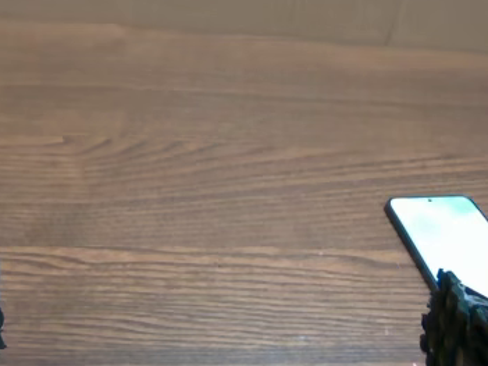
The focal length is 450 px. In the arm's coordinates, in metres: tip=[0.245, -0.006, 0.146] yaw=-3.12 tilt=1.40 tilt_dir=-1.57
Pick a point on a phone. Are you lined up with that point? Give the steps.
Phone: at (455, 242)
Going straight down, the gripper lands: below the image
Offset right in the image ≈ 0.194 m
Offset up in the image ≈ 0.166 m
Image right, in the arm's axes = (cos(yaw), sin(yaw)) = (cos(-3.12), sin(-3.12)) = (-1.000, -0.022)
Image up, in the arm's axes = (-sin(yaw), cos(yaw)) = (0.022, -1.000)
Move = offset right · image right + offset up · image up = 0.194 · (-1.000, -0.022) + 0.166 · (0.022, -1.000) = (-0.190, -0.170) m
Goal = tip + move = (0.245, -0.006) + (-0.190, -0.170) = (0.055, -0.176) m
Distance to move = √((-0.190)² + (-0.170)²) = 0.255 m
Lined up (within 0.02 m)? 0.255 ≥ 0.02, so no
